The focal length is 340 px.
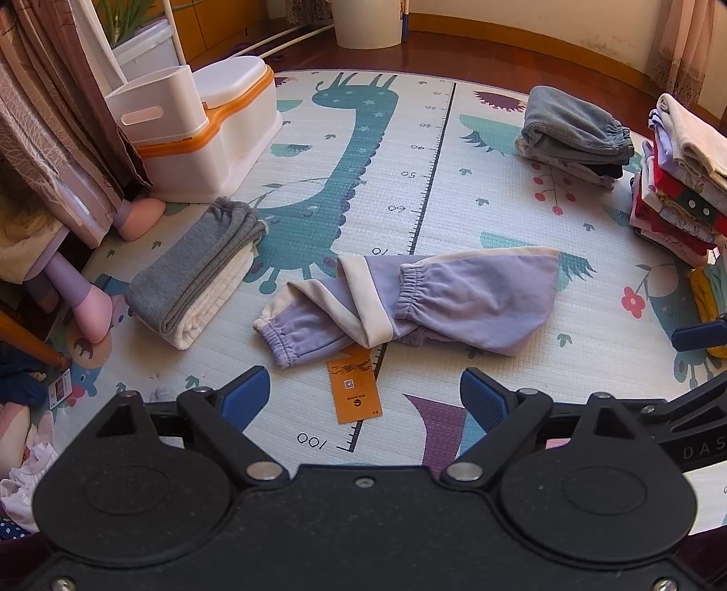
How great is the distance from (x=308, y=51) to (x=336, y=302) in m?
1.204

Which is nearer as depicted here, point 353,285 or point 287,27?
point 353,285

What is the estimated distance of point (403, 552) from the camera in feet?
0.135

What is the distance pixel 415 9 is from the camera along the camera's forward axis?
1120 millimetres

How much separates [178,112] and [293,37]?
107.9cm

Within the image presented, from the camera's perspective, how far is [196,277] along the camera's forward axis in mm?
444

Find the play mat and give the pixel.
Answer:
(477, 196)

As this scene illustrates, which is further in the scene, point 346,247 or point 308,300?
point 346,247

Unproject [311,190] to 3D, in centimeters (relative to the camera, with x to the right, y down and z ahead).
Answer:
(-10.3, -19.7, 62.0)

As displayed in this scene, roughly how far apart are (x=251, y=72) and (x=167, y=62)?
318 millimetres

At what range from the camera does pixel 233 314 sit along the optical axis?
49.1 cm

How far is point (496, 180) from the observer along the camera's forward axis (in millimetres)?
608

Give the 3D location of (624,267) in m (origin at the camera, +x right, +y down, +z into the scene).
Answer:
(0.474, -0.049, 0.487)

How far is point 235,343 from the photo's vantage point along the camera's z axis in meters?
0.467

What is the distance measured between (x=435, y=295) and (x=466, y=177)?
0.317 meters

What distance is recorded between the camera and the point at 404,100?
2.604ft

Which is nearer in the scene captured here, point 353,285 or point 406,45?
point 353,285

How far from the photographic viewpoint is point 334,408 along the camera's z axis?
1.346 ft
